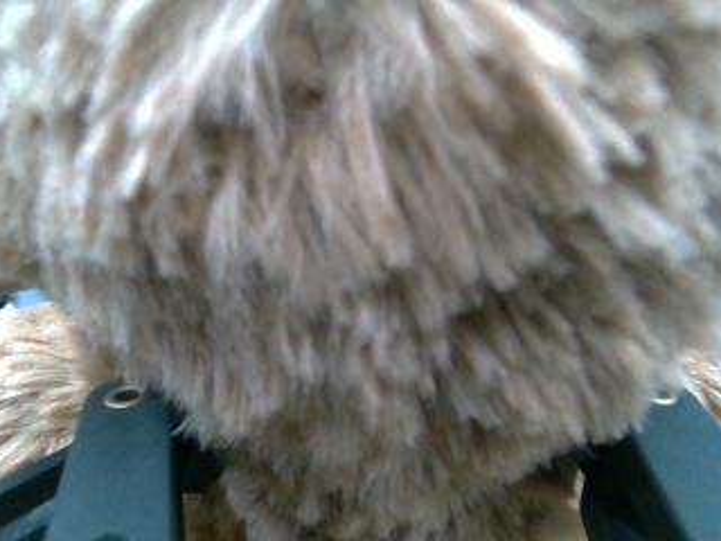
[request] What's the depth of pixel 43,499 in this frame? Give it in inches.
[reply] around 2.6 inches
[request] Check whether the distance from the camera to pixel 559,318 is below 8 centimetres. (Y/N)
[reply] Y
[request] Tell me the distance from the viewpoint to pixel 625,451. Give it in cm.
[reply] around 6.6 centimetres
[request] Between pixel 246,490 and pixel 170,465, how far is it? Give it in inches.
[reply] around 0.7 inches
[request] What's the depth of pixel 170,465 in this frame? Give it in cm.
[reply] around 6.0 centimetres
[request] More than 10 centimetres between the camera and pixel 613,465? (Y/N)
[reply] N
